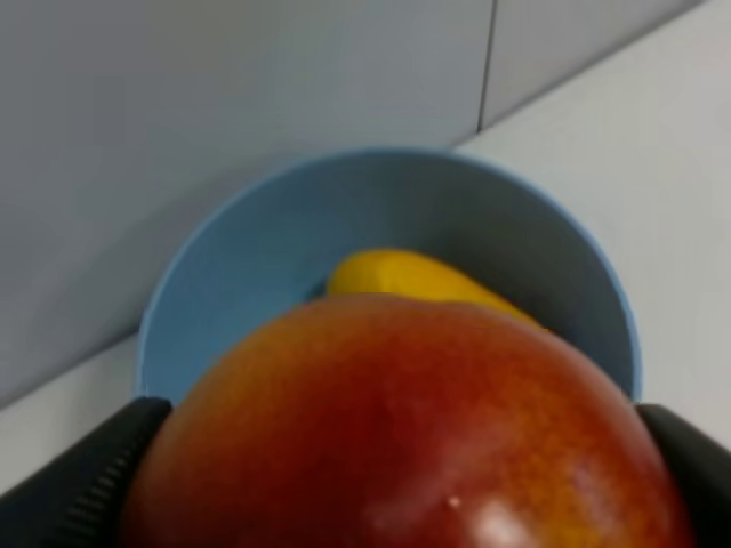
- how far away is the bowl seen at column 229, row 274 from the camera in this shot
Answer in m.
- Approx. 0.362 m.
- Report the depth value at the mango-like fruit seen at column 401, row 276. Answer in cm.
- Approx. 34.2 cm.
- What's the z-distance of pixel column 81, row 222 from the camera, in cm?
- Approx. 34.4 cm.
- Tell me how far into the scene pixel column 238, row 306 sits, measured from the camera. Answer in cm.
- Approx. 37.1 cm.
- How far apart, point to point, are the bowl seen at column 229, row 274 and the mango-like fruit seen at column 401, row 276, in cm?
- Approx. 9.1 cm.
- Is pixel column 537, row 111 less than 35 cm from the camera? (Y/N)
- N.
